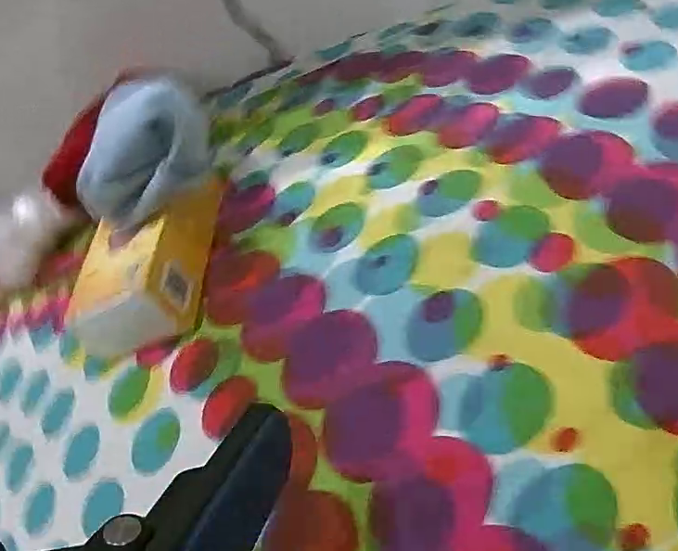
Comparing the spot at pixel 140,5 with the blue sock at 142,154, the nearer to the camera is the blue sock at 142,154.
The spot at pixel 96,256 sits 24 cm from the camera.
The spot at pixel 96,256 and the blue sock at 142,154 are 5 cm apart.
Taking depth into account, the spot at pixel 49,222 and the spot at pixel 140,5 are 14 cm apart.
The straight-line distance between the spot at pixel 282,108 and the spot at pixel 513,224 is 17 cm.
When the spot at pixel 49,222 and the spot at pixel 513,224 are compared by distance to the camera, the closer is the spot at pixel 513,224.
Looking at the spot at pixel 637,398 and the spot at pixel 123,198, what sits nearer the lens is the spot at pixel 637,398.
